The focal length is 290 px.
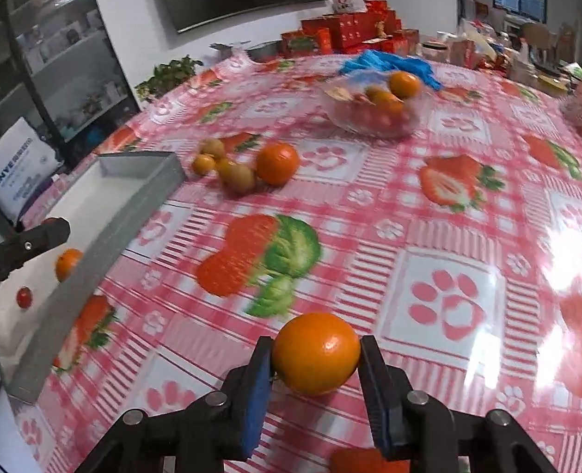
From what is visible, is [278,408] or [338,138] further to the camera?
[338,138]

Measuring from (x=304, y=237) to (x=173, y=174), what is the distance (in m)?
0.17

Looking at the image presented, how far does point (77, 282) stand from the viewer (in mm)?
195

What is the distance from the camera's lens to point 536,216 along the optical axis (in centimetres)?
17.0

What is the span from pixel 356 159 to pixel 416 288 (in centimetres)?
14.5

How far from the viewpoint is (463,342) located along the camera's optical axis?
126 millimetres

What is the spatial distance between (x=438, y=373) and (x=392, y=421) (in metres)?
0.08

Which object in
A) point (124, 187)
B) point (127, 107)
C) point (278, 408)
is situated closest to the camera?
point (278, 408)

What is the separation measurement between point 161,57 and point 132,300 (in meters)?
1.96

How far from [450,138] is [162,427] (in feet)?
1.08

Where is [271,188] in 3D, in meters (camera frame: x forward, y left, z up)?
(0.249, 0.017, 0.042)

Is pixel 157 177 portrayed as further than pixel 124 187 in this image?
No

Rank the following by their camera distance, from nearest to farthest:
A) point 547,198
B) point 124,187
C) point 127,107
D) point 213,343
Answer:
point 213,343, point 547,198, point 124,187, point 127,107

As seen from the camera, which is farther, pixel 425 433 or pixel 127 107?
pixel 127 107

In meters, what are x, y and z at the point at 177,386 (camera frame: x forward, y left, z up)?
(0.145, 0.071, -0.087)

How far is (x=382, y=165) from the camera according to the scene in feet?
0.80

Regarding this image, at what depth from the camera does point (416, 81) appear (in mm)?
267

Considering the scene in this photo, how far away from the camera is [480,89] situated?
1.193 ft

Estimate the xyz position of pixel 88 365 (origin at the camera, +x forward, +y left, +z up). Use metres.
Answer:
(0.166, 0.165, -0.093)

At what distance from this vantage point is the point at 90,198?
0.35 meters

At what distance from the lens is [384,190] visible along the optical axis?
0.721ft

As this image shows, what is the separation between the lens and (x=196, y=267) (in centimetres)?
20.5

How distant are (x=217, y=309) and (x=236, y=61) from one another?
0.66m
